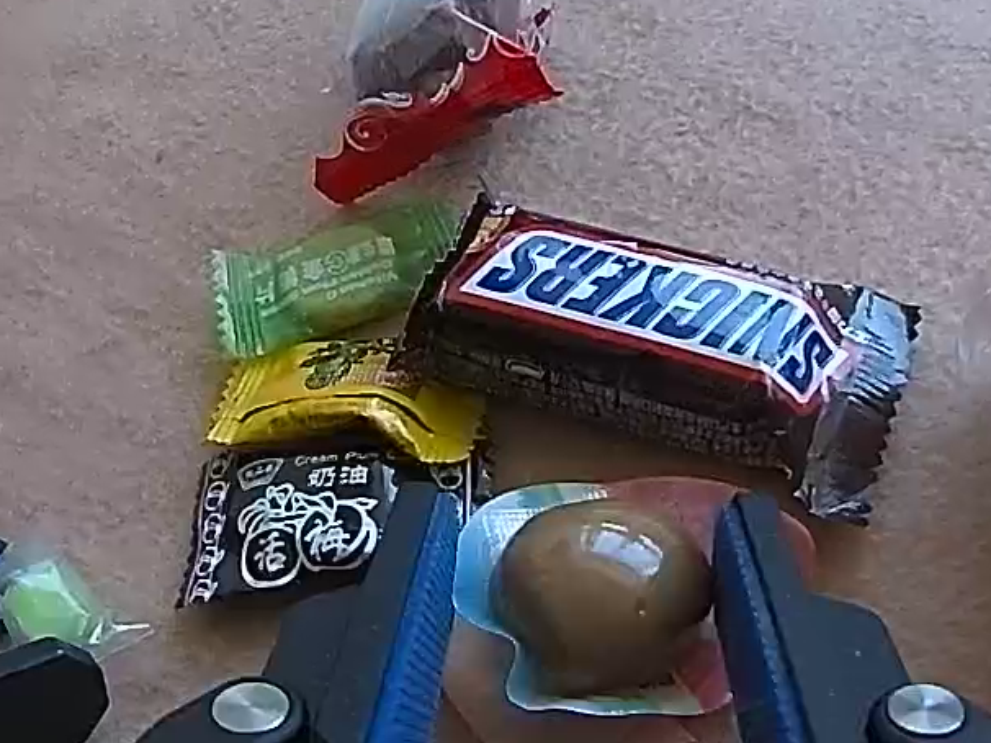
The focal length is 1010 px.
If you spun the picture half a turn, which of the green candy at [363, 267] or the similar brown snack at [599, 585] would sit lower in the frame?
the green candy

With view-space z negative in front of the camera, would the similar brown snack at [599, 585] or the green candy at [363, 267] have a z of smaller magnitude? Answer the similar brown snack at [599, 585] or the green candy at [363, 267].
the similar brown snack

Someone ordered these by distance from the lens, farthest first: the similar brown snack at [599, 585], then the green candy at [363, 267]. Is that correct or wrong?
wrong

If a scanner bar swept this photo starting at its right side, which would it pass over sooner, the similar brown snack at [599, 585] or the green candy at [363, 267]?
the similar brown snack

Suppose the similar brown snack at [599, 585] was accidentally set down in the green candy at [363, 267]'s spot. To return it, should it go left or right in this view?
right

